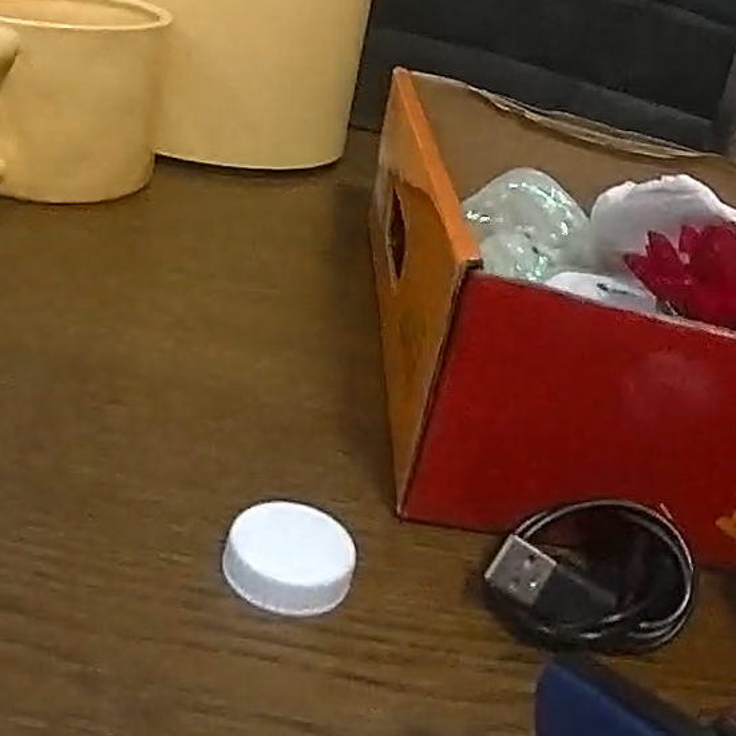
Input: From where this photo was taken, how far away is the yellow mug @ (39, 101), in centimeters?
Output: around 38.2 cm
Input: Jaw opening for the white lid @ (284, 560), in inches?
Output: around 1.2 in
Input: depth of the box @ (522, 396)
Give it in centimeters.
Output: around 23.0 cm
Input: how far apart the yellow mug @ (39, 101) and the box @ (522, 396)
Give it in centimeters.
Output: around 24.2 cm
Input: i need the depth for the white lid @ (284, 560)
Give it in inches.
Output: around 8.7 in
